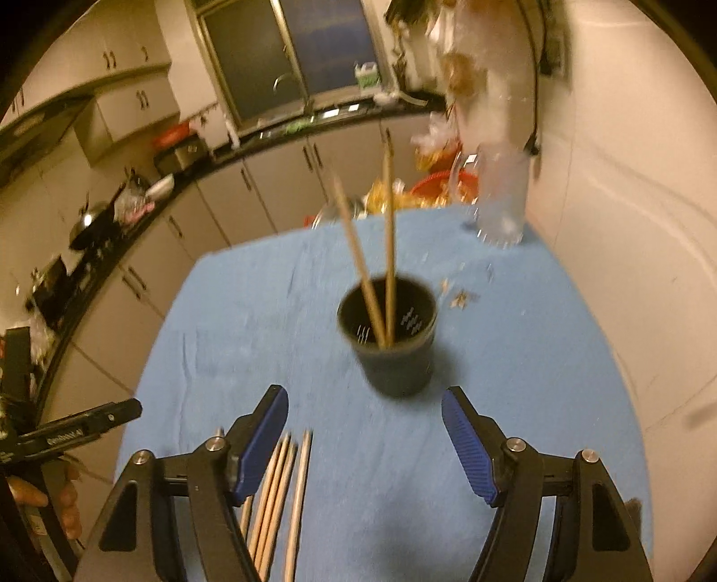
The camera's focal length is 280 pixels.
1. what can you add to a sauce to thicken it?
a cornstarch slurry
2. i need the depth for the dark round cup near (398, 373)
Answer in cm. A rough figure will do. Don't use digits.
twenty-three centimetres
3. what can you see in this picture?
a blue-covered table with wooden sticks, a dark cup and a clear jug, a gripper in front, and a kitchen counter, cupboards and a window behind.
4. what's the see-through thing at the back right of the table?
a clear pitcher with a handle
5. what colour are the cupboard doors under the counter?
off-white
